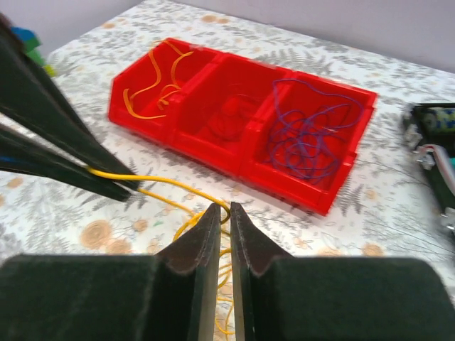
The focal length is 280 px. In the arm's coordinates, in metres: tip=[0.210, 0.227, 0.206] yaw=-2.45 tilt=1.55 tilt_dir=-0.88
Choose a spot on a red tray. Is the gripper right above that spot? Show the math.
Red tray: pixel (218, 118)
Going straight down, the gripper lands at: (239, 302)
Gap right in the picture ≈ -0.028 m
Gap up in the picture ≈ 0.285 m
Picture right, in the arm's axes = (cos(yaw), sin(yaw)) = (cos(-2.45), sin(-2.45)) = (-0.770, -0.638)
Picture up, in the arm's axes = (-sin(yaw), cos(yaw)) = (0.638, -0.770)
Move = gap right × picture right + gap up × picture up = -0.028 × (-0.770, -0.638) + 0.285 × (0.638, -0.770) = (0.203, -0.202) m
New position = tip + move = (0.210, 0.227) + (0.203, -0.202) = (0.413, 0.025) m
Length of the move = √(0.203² + (-0.202)²) = 0.286 m
Lined up (within 0.02 m)? 0.286 ≥ 0.02, so no
